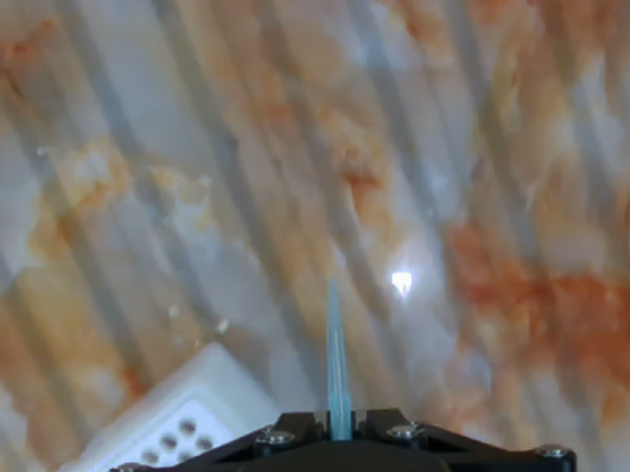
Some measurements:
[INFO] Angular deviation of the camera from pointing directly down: 14°
